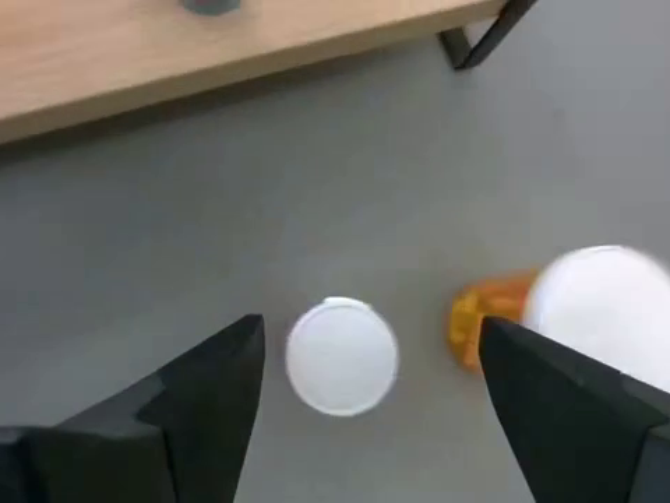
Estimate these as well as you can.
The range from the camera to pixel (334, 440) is 16.6 cm.
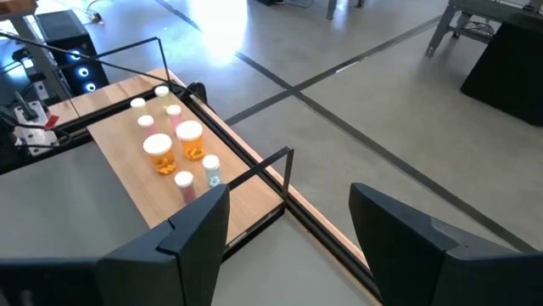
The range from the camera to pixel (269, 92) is 217.9 cm.
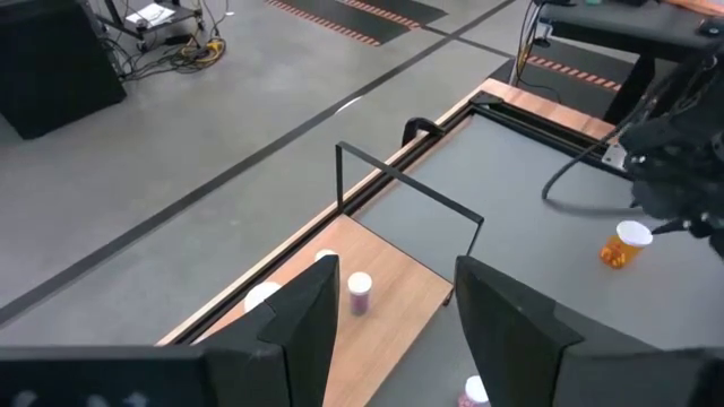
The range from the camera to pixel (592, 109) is 217.9 cm.
